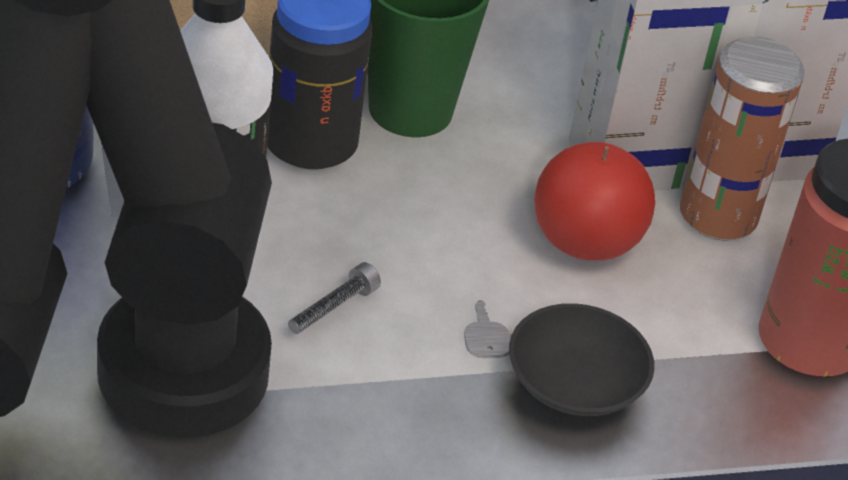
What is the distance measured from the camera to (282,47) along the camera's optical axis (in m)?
1.284

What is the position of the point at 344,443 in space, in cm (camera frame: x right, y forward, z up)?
(-4.6, 118.3, -11.7)

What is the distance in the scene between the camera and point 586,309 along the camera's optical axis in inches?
49.31

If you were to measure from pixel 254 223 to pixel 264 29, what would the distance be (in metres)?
0.305

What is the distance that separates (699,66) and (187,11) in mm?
348

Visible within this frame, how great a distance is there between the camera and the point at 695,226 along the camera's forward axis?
4.396ft

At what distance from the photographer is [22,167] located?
40.28 inches

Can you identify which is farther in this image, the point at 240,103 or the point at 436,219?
the point at 436,219

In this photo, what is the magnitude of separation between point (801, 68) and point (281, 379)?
14.70 inches

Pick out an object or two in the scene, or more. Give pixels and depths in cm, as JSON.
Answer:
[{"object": "can", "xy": [741, 137], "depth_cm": 127.8}, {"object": "jar", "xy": [318, 80], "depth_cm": 128.8}]

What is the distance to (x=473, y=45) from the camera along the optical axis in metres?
1.345

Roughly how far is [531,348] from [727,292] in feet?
0.488

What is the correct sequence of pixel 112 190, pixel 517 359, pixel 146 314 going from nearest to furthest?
pixel 146 314 < pixel 517 359 < pixel 112 190

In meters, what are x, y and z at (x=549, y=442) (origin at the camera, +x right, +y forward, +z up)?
(0.073, 1.201, -0.119)

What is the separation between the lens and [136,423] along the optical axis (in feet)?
3.829

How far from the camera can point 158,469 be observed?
45.44 inches

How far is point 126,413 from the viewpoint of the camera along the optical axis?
1167mm

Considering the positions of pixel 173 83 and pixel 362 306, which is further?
pixel 362 306
